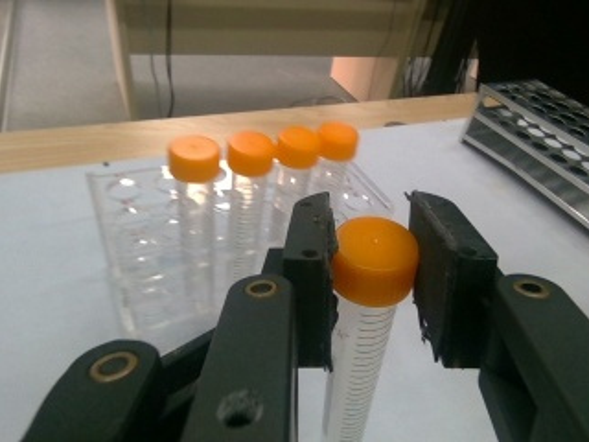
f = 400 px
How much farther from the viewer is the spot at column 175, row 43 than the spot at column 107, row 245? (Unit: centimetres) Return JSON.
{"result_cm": 119.4}
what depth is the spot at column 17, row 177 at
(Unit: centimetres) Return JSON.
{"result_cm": 32.3}
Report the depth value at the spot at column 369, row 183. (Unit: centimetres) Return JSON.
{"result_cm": 25.0}
